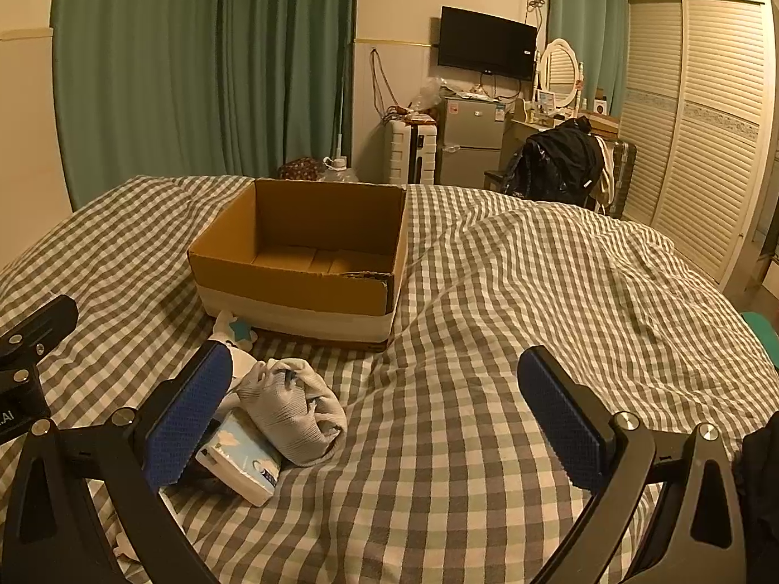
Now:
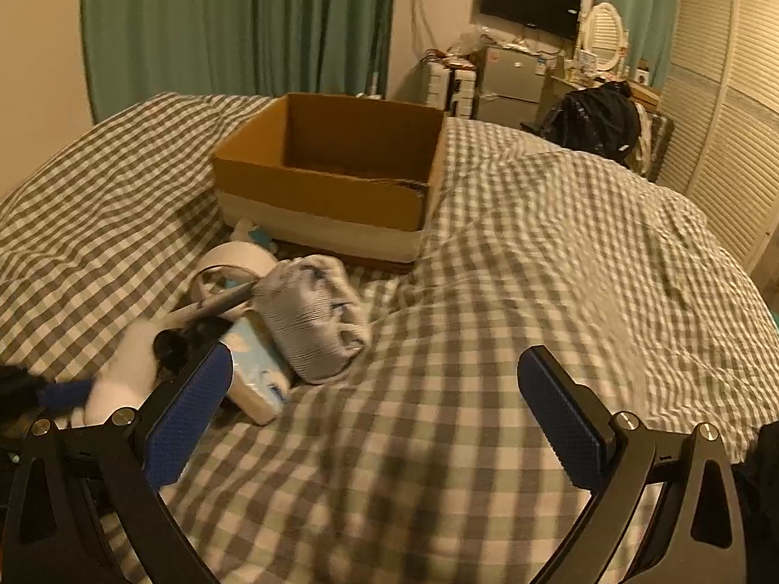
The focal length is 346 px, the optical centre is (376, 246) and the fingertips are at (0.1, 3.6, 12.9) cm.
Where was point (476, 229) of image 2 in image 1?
[442, 304]
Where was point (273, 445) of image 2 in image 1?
[275, 521]
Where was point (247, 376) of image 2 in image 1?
[240, 466]
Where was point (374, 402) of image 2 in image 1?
[359, 482]
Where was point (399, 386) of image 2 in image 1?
[379, 466]
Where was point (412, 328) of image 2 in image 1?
[387, 411]
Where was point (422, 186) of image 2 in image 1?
[386, 275]
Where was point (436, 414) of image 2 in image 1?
[413, 489]
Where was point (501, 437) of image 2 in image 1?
[471, 503]
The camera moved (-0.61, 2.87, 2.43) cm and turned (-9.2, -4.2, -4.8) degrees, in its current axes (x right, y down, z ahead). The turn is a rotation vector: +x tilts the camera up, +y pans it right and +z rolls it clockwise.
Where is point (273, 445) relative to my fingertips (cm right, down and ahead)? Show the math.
Match in image 1: (275, 521)
Lens distortion: too large to triangulate
Estimated depth ≈ 15.7 cm
Right of the camera ≈ -5.5 cm
Down from the camera ≈ 10.7 cm
Offset = (right, down, depth) - fingertips = (-5.5, 10.7, 15.7) - (0.1, 3.6, 12.9) = (-5.6, 7.1, 2.8) cm
Between the fingers? no
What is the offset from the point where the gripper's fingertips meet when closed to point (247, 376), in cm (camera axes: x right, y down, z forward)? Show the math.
Match in image 1: (240, 466)
Lens distortion: too large to triangulate
Estimated depth ≈ 17.2 cm
Right of the camera ≈ -7.1 cm
Down from the camera ≈ 7.2 cm
Offset = (right, down, depth) - fingertips = (-7.1, 7.2, 17.2) - (0.1, 3.6, 12.9) = (-7.2, 3.6, 4.3) cm
Between the fingers? no
